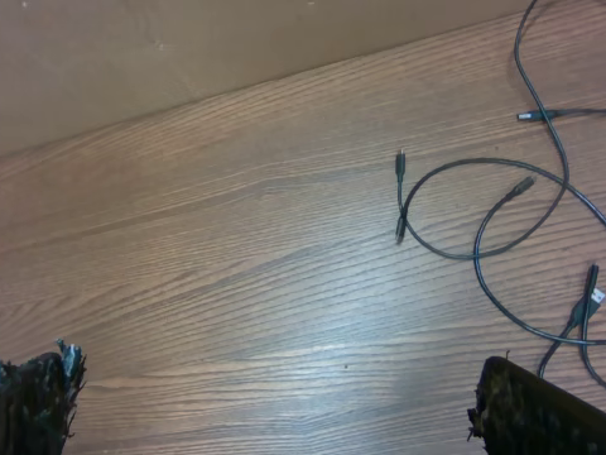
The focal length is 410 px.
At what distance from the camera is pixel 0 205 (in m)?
0.624

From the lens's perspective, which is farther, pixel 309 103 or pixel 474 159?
pixel 309 103

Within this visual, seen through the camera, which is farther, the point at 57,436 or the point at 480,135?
the point at 480,135

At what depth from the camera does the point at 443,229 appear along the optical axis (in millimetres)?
495

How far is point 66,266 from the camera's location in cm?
57.3

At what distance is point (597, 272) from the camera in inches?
17.86

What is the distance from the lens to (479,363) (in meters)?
0.452

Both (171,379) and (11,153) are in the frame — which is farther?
(11,153)

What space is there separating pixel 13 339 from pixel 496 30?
2.591 feet

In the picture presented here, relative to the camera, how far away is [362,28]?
533mm

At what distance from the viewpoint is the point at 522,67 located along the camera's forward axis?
53.2 cm

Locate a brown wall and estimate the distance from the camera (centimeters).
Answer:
(134,63), 51.9 centimeters

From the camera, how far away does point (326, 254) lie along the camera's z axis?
1.679 feet

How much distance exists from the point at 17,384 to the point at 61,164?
2.151 ft

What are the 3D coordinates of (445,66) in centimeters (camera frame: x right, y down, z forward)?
(18.8, -21.4, 55.1)

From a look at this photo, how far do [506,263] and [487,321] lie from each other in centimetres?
6.9

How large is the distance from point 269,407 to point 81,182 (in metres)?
0.430

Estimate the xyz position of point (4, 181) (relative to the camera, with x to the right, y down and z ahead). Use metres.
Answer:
(-0.487, -0.075, 0.636)
